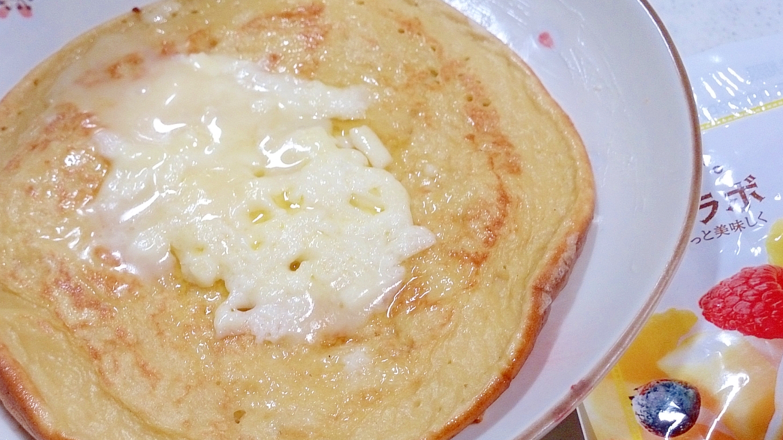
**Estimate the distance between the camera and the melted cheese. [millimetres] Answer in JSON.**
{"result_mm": 211}

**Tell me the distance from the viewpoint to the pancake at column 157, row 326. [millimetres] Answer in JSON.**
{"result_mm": 202}

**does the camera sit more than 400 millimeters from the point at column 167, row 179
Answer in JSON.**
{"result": false}

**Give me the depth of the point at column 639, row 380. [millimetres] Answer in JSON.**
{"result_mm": 204}

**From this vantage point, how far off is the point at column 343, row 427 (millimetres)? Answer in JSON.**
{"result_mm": 190}

